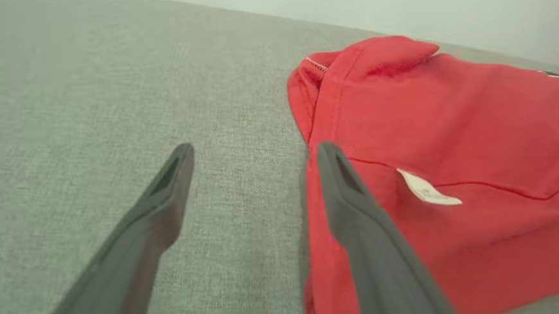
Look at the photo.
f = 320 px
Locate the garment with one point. (482, 143)
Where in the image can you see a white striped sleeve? Not visible.
